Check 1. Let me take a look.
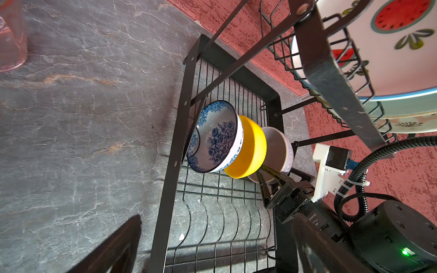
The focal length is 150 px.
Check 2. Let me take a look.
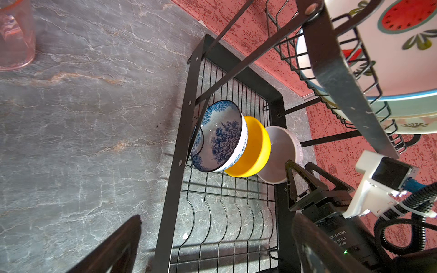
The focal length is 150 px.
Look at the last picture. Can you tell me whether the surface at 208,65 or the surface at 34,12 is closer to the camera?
surface at 34,12
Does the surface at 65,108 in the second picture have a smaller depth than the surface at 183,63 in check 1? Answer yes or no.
yes
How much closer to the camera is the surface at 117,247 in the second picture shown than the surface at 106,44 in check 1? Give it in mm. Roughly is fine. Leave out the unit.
185
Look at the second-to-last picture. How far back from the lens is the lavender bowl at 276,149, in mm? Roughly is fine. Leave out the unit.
306
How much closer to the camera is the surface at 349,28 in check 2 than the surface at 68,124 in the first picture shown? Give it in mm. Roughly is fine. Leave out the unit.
107
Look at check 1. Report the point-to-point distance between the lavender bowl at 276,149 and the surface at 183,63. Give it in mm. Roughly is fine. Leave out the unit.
268
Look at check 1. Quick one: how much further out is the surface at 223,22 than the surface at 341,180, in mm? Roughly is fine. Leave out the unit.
214
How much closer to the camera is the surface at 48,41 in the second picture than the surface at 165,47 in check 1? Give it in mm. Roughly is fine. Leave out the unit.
122
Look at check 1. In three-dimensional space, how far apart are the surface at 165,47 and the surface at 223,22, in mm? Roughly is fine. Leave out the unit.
217
